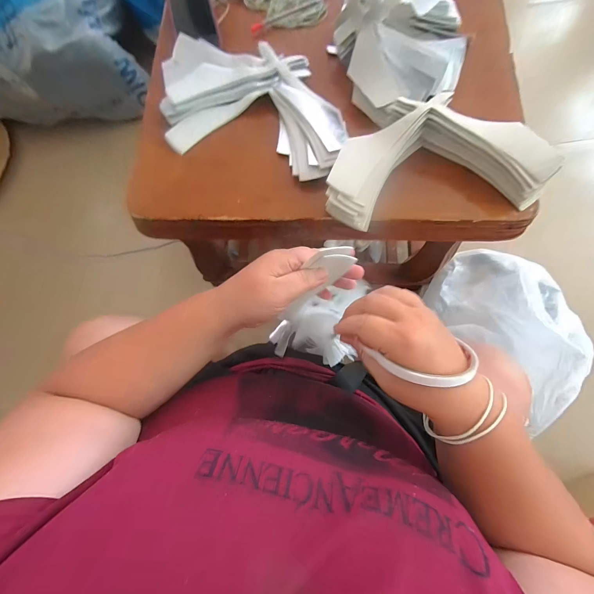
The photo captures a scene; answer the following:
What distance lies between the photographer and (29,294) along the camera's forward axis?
1.15 m

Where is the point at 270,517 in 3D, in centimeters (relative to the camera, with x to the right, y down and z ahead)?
(-1.6, 13.5, 17.3)

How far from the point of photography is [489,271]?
0.68 metres

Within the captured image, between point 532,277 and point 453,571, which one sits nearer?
point 453,571

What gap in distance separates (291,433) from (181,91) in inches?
21.27

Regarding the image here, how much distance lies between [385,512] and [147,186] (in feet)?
1.59

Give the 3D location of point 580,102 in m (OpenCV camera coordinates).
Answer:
(1.080, -0.740, 1.079)

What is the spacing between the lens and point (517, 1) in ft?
4.45

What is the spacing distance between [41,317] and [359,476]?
1521 millimetres

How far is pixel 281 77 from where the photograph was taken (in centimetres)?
45.3

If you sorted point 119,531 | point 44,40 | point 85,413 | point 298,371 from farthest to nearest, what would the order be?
point 44,40 > point 298,371 > point 85,413 > point 119,531

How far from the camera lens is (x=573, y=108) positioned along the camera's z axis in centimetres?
108.3

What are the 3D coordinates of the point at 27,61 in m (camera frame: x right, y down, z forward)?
(-0.722, -0.631, 0.759)

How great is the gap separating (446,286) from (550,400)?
0.30m

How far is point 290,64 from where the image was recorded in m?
0.46

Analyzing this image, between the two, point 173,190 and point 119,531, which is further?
point 173,190

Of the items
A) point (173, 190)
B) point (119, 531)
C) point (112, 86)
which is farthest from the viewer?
point (112, 86)

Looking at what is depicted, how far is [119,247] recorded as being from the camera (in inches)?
50.73

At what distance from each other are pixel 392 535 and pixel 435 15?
27.33 inches

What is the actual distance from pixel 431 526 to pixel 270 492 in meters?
0.11

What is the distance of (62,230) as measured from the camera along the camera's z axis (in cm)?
115.1

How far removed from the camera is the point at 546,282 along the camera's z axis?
2.168 ft

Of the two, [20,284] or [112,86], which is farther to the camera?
[20,284]
